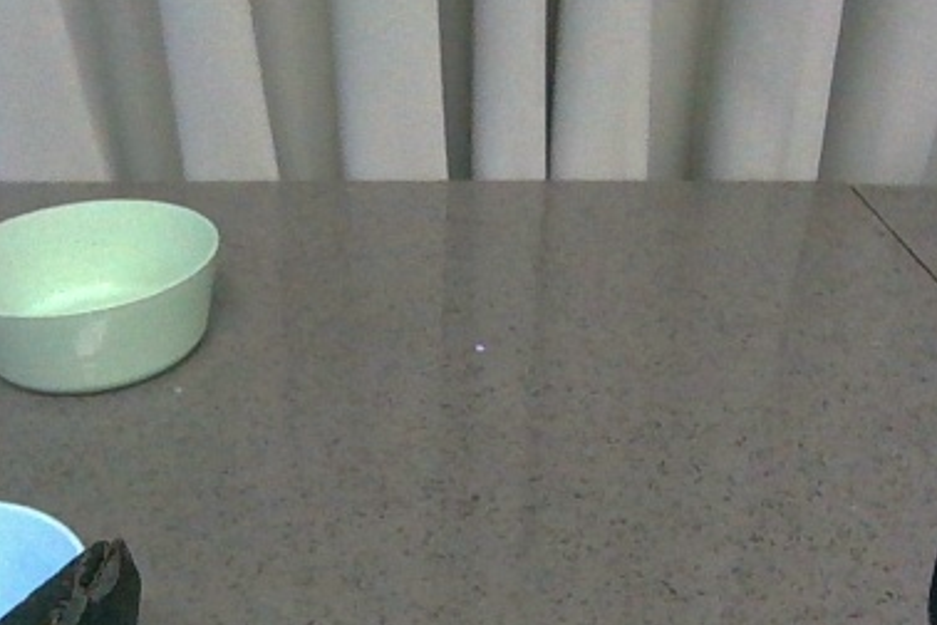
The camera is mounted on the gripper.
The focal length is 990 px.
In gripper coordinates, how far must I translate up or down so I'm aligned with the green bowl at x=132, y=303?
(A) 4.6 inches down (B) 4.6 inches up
A

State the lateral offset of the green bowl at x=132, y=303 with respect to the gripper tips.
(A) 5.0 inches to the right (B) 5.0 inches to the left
B

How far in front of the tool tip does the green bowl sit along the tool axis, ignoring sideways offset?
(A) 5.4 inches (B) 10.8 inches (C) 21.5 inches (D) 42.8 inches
B

